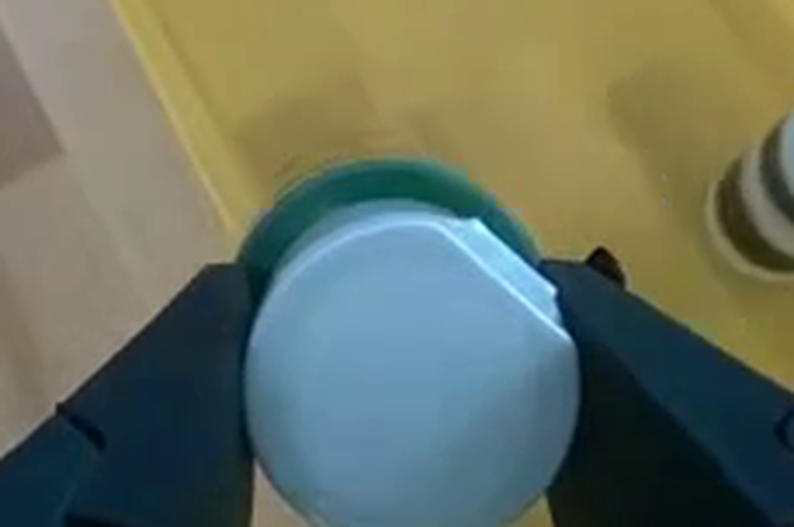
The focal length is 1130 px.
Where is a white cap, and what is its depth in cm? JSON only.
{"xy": [410, 369], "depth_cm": 8.9}
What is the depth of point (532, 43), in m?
0.32
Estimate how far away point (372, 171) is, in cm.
11.1
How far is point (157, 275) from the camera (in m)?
0.31
